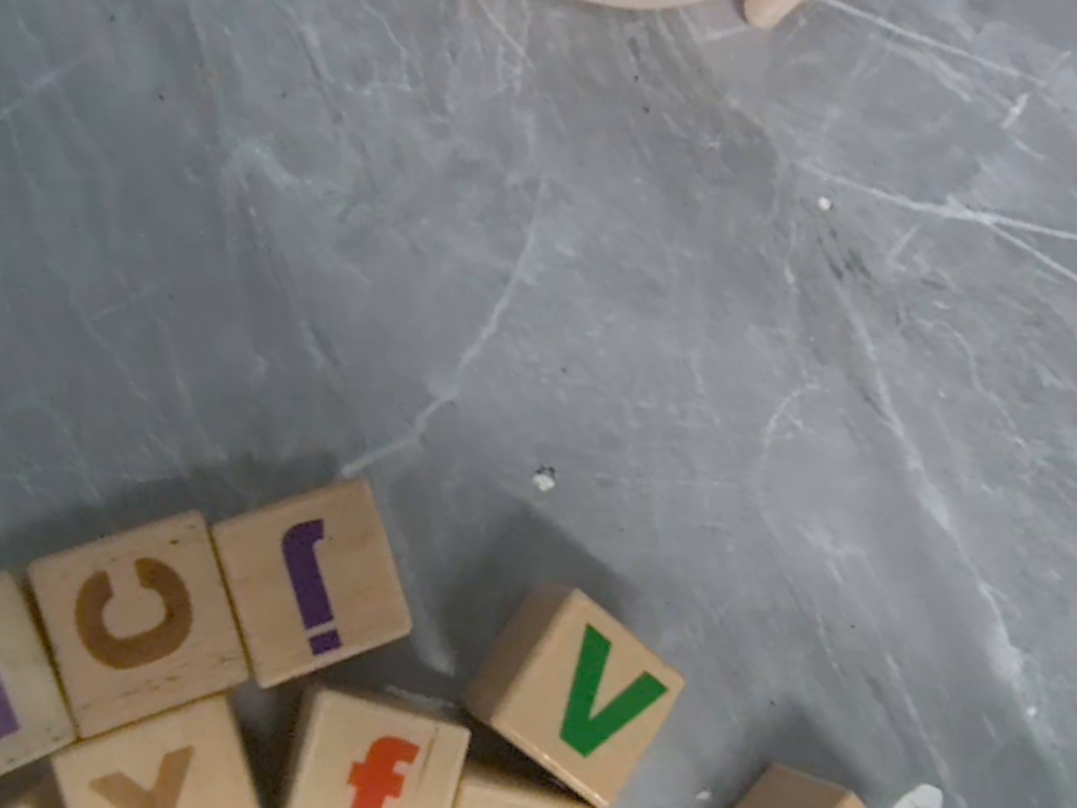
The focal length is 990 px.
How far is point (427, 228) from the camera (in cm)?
21.0
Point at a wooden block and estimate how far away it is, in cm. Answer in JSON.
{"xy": [580, 693], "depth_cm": 18.6}
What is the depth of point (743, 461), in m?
0.228
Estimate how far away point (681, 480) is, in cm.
22.4
